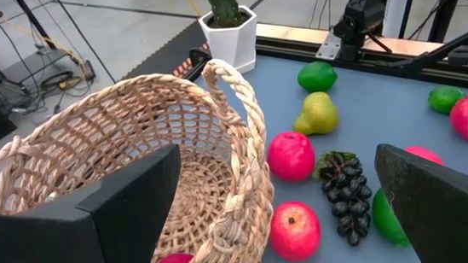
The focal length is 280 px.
If the camera wanted to lean toward the fruit seen at x=315, y=121, which way would it lean, left or right?
=> right
If one sentence says the basket seen at x=153, y=112 is not left of centre and another says the basket seen at x=153, y=112 is not right of centre, which sentence is wrong, the first or the second?
=> the first
Going to the fruit seen at x=315, y=121 and then back again, does the gripper move leftward first, in the camera's view?
=> no
